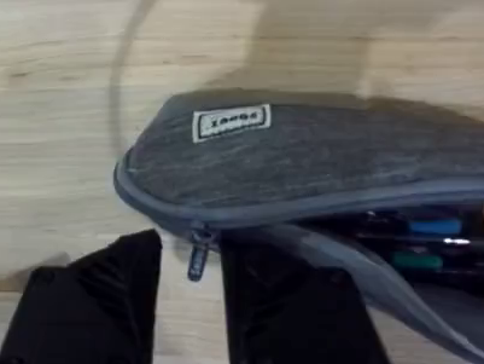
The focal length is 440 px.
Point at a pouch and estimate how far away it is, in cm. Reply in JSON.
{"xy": [248, 162], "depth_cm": 18.9}
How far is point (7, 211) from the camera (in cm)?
29.1
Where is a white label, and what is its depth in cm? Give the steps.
Pixel: (215, 122)
Opposite edges: (193, 127), (271, 119)
Apparent size = sqrt((271 - 193)^2 + (127 - 119)^2) = 78 px
Actual size ≈ 3.7 cm
Depth = focal length * actual size / apparent size = 440 * 3.7 / 78 = 20.9 cm
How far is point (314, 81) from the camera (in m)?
0.24
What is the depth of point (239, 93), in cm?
24.5
